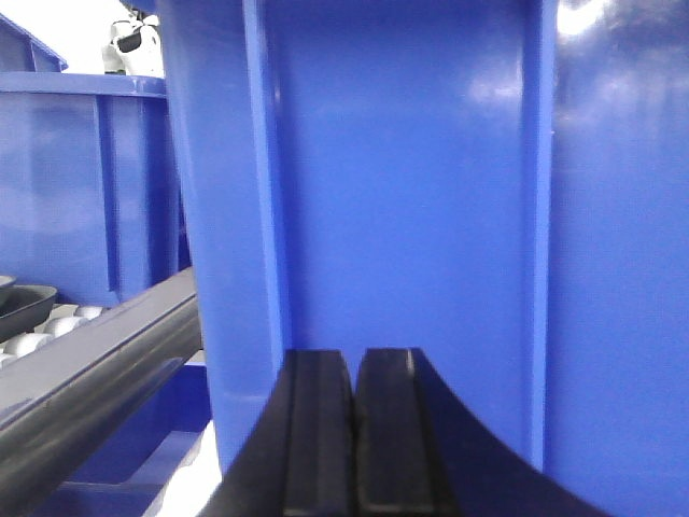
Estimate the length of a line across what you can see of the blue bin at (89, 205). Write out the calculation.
True size: about 17.3 cm
Opposite edges: (89, 75), (89, 303)
Apparent size = 303 - 75 = 228 px
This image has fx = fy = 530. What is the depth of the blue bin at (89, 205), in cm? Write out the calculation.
Distance = focal length * true size / apparent size = 530 * 17.3 / 228 = 40.2 cm
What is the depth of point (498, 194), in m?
0.145
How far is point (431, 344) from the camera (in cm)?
15.6
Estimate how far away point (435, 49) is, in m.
0.137
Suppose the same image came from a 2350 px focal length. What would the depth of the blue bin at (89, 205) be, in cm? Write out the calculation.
Distance = focal length * true size / apparent size = 2350 * 17.3 / 228 = 178.3 cm
